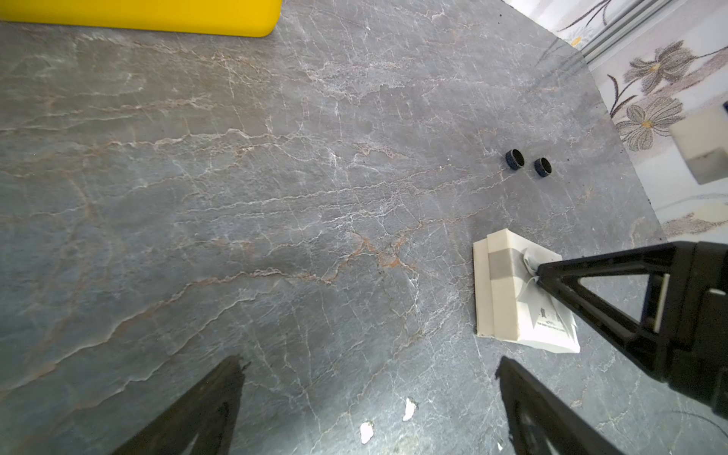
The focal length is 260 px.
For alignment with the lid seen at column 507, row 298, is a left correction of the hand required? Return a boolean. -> False
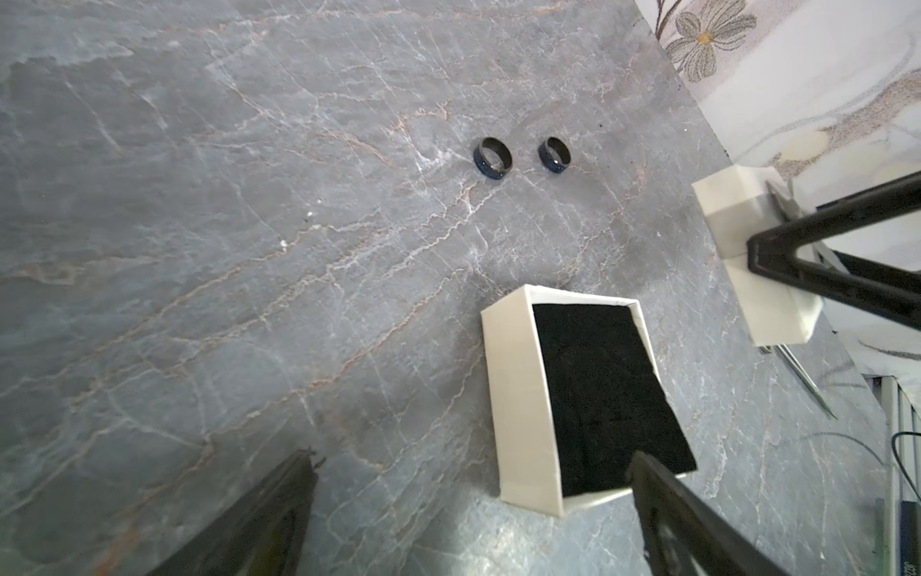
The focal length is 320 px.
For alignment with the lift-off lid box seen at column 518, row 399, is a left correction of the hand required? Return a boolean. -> False
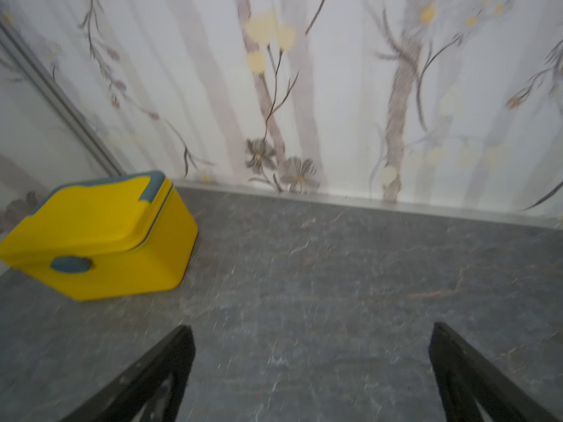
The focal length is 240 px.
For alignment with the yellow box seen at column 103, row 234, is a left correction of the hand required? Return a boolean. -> True
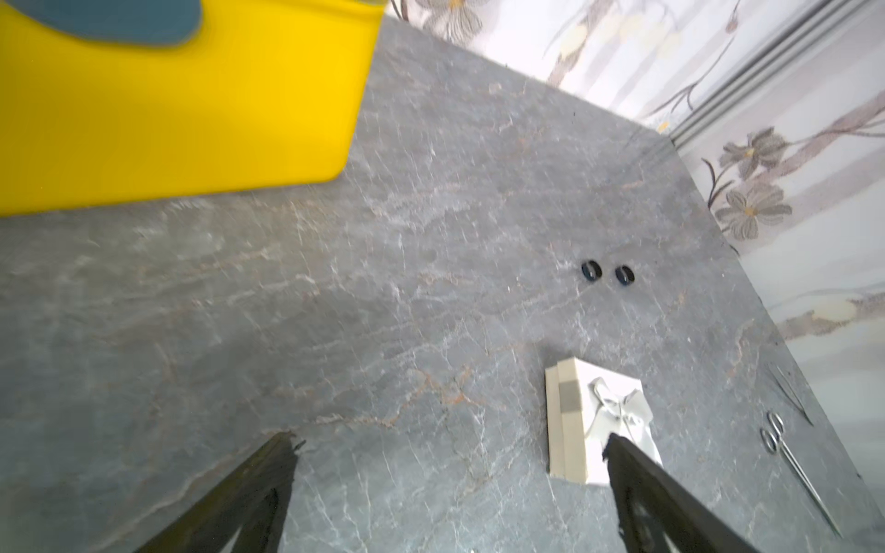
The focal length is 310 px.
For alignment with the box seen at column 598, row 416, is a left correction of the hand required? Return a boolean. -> False
